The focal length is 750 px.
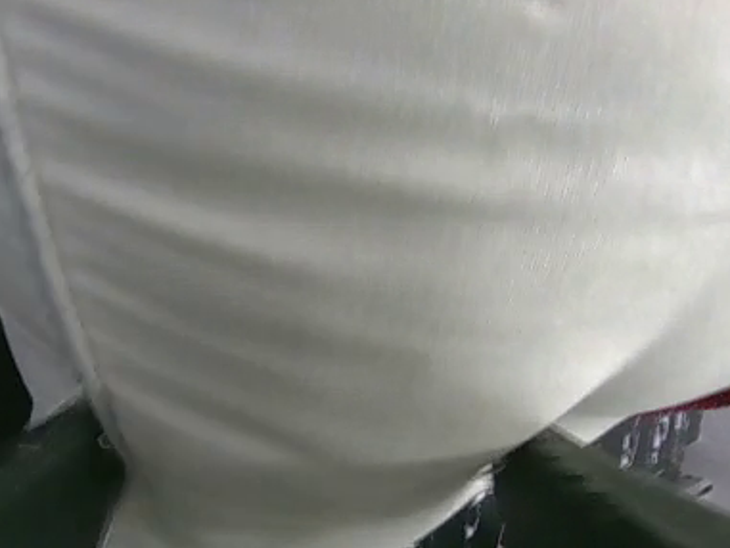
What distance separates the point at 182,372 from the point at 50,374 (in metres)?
0.030

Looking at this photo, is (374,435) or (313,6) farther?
(374,435)

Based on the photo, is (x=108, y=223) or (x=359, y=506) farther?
(x=359, y=506)

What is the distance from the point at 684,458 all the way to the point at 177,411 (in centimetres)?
68.9

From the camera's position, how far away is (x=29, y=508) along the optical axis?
0.097 meters

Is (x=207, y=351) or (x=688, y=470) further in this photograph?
(x=688, y=470)

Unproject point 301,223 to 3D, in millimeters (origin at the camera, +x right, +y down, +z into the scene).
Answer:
(-8, -6, 93)

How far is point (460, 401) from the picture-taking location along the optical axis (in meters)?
0.107

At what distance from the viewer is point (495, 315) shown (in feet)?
0.333

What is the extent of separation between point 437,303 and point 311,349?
0.018m

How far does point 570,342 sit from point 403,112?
0.138ft

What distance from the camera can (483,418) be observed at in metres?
0.110

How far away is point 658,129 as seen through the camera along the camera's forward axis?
97mm

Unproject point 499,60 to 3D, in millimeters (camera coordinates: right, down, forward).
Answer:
(15, -24, 88)

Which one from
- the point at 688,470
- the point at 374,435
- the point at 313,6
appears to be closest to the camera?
the point at 313,6

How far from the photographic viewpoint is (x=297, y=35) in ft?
0.276

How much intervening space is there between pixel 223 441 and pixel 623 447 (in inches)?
19.28

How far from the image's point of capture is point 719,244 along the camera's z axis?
0.362 feet

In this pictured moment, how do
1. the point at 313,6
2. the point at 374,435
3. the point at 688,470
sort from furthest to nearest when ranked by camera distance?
the point at 688,470
the point at 374,435
the point at 313,6

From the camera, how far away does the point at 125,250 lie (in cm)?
9.7

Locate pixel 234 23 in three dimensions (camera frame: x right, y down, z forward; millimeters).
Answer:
(-14, -27, 84)

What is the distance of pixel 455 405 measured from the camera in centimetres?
10.7
